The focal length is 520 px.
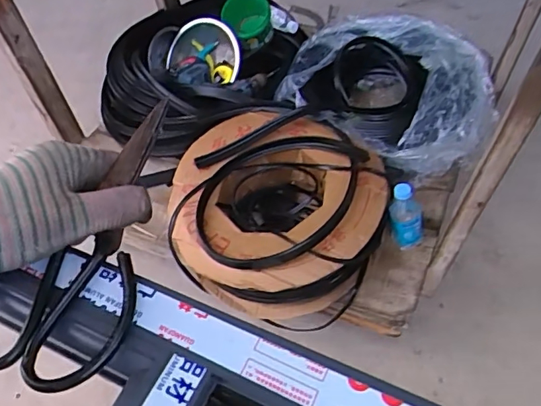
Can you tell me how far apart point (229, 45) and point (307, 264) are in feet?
2.244

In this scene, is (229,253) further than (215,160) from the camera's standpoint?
No

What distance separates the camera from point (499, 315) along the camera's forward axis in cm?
120.1

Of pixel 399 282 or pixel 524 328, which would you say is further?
pixel 524 328

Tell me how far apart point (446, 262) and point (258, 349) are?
2.493 feet

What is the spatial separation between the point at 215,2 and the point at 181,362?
4.423 ft

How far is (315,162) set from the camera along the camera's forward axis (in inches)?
42.45

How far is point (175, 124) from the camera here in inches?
47.11

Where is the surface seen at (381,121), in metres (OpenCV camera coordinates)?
(0.248, -0.183, 1.157)

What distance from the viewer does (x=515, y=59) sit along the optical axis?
1181 millimetres

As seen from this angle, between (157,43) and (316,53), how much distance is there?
0.422 m

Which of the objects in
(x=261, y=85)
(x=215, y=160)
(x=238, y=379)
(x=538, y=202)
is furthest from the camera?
(x=538, y=202)

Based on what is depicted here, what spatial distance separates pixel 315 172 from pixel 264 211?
15.0 centimetres

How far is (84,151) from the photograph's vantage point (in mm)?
363

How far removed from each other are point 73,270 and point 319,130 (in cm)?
80.0

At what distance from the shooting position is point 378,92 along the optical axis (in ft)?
4.424

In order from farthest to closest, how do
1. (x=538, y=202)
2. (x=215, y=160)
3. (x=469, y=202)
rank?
(x=538, y=202) → (x=215, y=160) → (x=469, y=202)

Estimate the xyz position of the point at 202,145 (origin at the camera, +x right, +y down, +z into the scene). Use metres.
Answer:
(-0.152, -0.128, 1.159)

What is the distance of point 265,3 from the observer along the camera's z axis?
136.4 centimetres

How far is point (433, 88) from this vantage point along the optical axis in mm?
1124

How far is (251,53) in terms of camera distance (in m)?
1.353

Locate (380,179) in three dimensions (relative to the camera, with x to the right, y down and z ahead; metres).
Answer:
(0.217, -0.046, 1.019)

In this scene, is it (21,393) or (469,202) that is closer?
(469,202)
